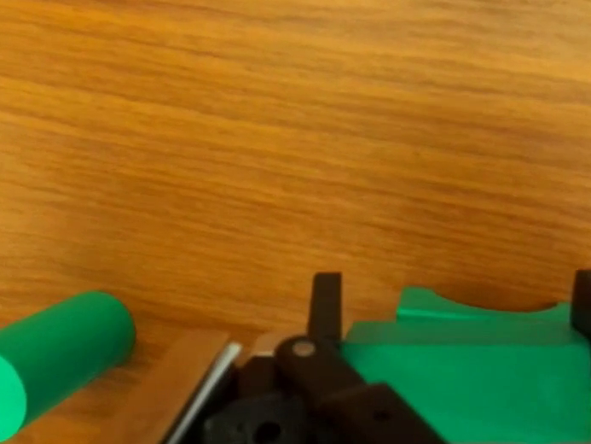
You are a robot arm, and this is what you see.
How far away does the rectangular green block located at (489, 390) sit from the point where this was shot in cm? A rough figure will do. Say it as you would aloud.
fourteen centimetres

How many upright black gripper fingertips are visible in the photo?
Two fingertips

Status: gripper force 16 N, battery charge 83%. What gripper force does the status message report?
The reported gripper force is 16 N.

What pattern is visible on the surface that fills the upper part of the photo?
Streaked wood grain

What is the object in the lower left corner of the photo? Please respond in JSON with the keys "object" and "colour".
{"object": "cylinder", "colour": "green"}

